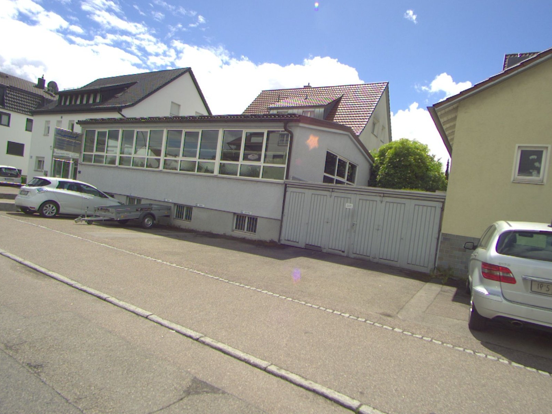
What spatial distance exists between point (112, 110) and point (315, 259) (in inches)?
931

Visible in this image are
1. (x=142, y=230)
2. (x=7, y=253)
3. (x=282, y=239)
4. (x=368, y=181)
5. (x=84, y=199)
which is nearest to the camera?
(x=7, y=253)

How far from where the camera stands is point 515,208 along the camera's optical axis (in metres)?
8.06

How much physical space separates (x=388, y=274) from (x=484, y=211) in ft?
9.39

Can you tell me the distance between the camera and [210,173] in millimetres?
14432

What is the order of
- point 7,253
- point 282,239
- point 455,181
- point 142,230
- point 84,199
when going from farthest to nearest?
point 84,199
point 142,230
point 282,239
point 455,181
point 7,253

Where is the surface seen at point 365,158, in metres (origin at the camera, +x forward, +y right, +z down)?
(18.16, 4.81, -2.51)

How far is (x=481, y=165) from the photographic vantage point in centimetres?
853

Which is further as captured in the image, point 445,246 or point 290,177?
point 290,177

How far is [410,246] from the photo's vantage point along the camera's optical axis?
31.0 feet

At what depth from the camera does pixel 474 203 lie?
337 inches

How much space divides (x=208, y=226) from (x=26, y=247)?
7.08 meters

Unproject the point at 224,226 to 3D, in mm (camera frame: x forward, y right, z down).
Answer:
(13706, -2059, 736)

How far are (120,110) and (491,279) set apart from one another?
2766cm

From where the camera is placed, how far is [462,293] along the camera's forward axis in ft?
23.8

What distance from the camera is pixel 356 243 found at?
1035 cm

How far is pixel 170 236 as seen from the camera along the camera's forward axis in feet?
39.5

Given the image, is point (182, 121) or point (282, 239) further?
point (182, 121)

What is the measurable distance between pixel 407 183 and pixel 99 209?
14.1m

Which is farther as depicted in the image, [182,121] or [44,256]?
[182,121]

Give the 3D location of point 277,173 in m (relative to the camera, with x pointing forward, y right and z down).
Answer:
(14.06, 0.08, -1.33)

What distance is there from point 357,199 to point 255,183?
419 centimetres

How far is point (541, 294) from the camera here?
4066mm
